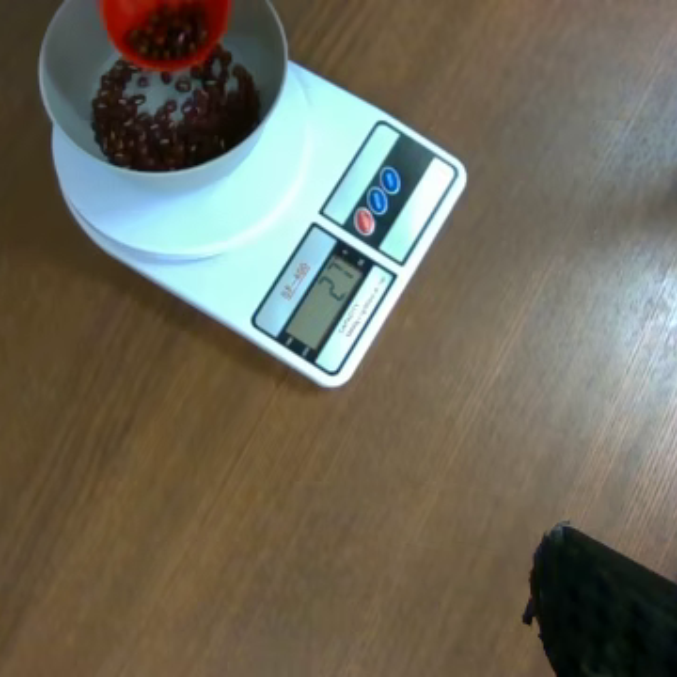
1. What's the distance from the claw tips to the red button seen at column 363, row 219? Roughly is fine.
About 27 centimetres.
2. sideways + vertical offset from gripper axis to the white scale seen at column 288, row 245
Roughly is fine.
It's 2 centimetres right and 3 centimetres down in the gripper's frame.
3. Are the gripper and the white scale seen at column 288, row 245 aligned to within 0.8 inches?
No.
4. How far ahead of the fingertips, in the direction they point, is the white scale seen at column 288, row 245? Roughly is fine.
It's 26 centimetres.
